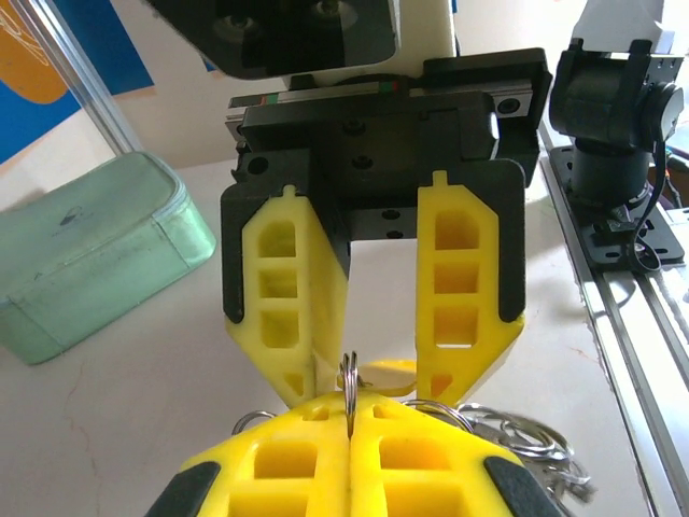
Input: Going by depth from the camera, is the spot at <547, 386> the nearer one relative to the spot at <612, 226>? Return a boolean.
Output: true
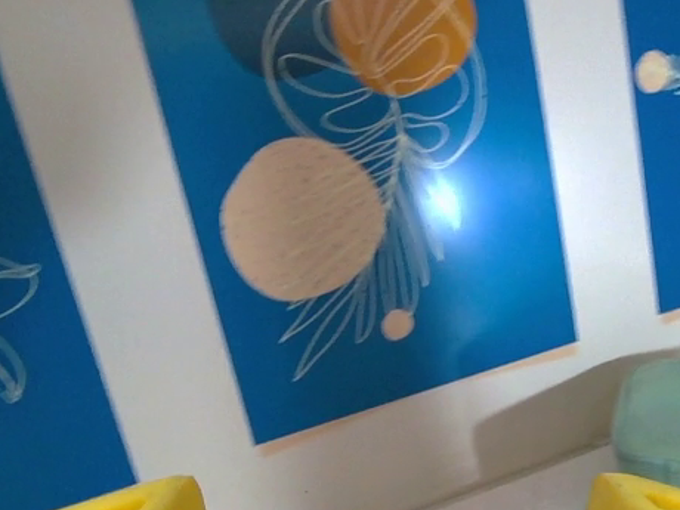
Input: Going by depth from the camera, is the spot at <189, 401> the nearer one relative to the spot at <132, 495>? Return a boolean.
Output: false
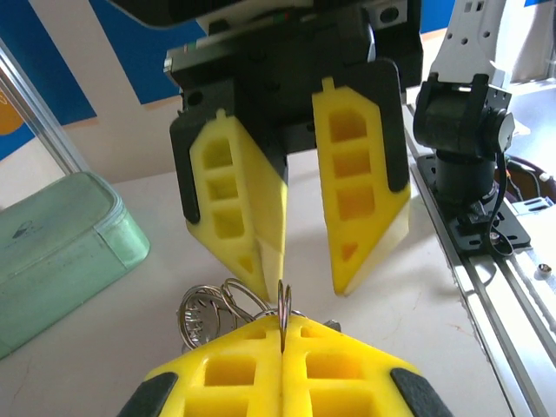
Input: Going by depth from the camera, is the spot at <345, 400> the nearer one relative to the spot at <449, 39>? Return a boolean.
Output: true
